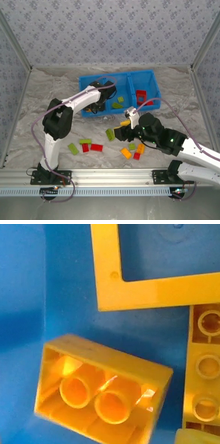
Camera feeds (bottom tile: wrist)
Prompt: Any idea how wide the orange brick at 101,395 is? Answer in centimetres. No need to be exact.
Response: About 5 centimetres, judging by the image.

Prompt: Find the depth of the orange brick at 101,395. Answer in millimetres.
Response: Maybe 115 millimetres.

